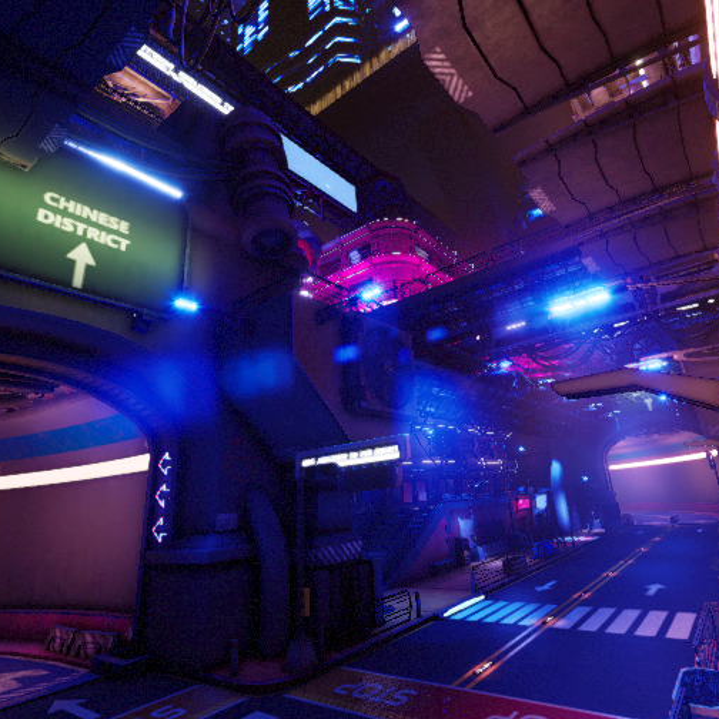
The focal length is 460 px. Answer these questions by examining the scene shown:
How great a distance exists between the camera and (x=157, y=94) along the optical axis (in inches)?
1590

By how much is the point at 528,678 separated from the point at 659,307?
19.5m

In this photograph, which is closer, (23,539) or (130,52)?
(130,52)

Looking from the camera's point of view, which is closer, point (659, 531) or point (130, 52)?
point (130, 52)

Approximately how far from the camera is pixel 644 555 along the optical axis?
1306 inches

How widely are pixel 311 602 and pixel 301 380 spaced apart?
8.74m

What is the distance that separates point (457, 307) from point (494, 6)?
2499 centimetres

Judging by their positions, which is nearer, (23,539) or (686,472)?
(23,539)

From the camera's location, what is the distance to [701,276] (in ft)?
16.3

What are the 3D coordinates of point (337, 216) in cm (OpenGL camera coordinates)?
(-253, 1826, -5760)

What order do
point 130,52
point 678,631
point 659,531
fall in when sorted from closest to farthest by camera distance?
point 130,52, point 678,631, point 659,531

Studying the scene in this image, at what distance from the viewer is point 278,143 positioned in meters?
23.5

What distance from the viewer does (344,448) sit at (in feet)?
55.1

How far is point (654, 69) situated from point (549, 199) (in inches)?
217

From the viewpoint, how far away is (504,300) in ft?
94.1

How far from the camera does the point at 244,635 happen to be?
18.5 meters

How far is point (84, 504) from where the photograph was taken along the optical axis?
26.6 meters

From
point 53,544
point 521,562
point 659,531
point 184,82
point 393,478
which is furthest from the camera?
point 659,531

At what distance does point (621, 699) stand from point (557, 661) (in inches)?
128

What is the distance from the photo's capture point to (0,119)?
42.5 ft

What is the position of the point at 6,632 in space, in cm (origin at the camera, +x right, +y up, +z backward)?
(-1810, -1409, -2598)

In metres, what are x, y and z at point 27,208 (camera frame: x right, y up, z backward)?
(-10.86, 5.02, -15.95)

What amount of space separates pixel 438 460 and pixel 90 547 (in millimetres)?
30441
